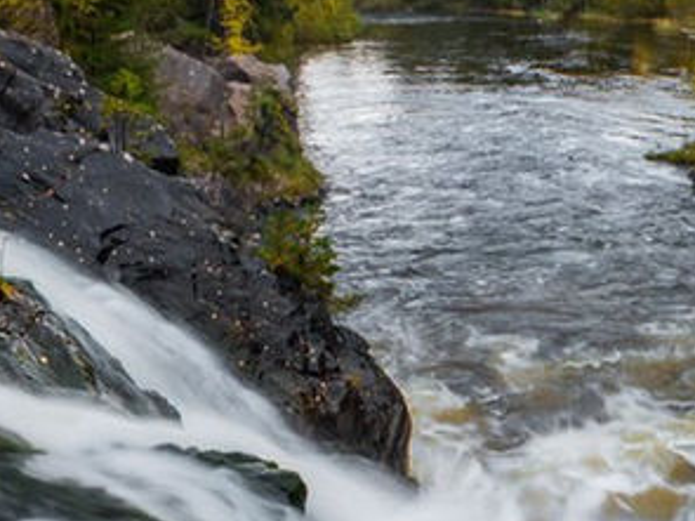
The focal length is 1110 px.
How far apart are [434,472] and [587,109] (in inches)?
1304

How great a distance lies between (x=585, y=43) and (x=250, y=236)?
58729 mm

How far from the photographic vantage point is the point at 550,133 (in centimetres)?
3824

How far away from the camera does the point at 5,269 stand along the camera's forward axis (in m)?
12.7

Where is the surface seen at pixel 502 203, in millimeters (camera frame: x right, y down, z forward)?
(3712, -1422, 27448)

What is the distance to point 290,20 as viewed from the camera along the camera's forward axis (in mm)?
63980

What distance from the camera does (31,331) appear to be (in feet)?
36.6

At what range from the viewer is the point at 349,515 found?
37.7 ft

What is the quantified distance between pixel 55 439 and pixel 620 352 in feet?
32.6

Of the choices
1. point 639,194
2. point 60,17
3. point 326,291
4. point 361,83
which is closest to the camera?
point 326,291

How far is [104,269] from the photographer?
1411 centimetres

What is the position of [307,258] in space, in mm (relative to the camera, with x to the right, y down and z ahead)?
(-623, -57, 16411)

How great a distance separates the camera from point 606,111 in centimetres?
4360

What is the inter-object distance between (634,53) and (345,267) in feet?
166

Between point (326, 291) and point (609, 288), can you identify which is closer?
point (326, 291)

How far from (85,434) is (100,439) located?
0.14 metres

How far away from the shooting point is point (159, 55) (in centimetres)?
2868

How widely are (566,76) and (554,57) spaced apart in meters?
10.6

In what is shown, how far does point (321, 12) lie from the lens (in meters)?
79.0

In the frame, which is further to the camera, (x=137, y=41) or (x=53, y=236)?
(x=137, y=41)

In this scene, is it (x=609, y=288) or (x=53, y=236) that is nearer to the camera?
(x=53, y=236)

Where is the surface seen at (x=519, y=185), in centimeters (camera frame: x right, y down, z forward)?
(445, -203, 2970)

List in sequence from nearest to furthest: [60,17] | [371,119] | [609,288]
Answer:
[609,288] < [60,17] < [371,119]
